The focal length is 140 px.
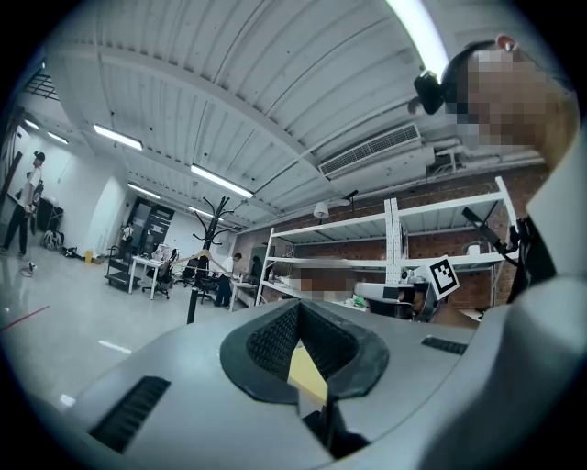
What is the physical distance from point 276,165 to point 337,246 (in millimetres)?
1663

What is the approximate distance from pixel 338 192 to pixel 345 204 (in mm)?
710

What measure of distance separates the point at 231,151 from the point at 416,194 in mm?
2801

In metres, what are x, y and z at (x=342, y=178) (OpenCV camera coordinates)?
(0.638, -0.755, 1.773)

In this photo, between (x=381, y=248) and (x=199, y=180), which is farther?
(x=199, y=180)

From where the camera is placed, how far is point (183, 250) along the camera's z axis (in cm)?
472.7

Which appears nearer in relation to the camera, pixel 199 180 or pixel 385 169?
pixel 385 169

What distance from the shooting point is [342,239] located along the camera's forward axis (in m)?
2.03

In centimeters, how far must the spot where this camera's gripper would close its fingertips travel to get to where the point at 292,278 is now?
215.2

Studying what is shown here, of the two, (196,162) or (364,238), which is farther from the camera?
(196,162)

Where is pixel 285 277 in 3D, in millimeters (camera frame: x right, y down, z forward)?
(-166, 715, 2180)

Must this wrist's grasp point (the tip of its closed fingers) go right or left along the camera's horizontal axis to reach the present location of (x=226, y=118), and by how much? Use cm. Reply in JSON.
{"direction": "left", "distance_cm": 91.5}

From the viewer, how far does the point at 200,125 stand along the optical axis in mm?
1436

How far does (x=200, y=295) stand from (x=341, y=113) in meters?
4.58

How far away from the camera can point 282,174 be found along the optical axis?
2.40m

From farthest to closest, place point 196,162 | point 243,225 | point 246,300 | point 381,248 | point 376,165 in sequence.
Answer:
point 243,225
point 246,300
point 196,162
point 381,248
point 376,165

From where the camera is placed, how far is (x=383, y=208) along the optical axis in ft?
5.70

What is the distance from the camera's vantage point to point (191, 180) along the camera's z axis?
2893 millimetres

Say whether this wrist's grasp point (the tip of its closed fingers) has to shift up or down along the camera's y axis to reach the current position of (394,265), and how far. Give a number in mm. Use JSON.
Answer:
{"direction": "down", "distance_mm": 195}

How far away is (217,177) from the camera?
2057mm

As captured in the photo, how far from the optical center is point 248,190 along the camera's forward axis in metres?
2.40

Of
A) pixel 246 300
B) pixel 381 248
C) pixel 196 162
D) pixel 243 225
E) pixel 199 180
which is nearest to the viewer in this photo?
pixel 381 248

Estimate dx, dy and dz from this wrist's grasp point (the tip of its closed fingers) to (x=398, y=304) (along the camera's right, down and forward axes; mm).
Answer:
(168, 68, 81)

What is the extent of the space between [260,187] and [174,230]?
4589 millimetres

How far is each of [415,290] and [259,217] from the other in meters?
4.71

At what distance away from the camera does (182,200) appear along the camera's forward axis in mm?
3712

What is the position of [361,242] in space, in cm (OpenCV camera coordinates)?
(92.7, 13.0, 184.3)
